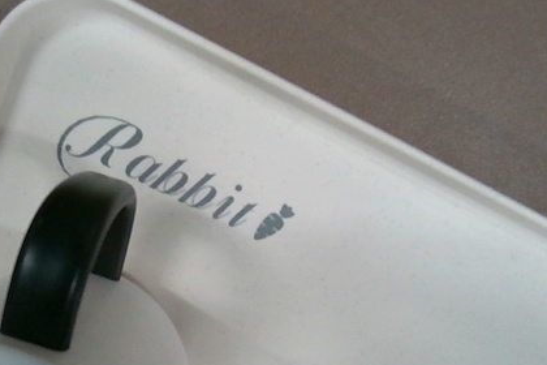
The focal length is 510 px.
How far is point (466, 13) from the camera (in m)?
0.167
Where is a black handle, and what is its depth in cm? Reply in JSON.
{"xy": [78, 235], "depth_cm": 11.2}
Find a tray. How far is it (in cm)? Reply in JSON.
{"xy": [400, 334], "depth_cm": 19.4}
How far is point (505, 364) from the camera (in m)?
0.196
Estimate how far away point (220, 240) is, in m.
0.185
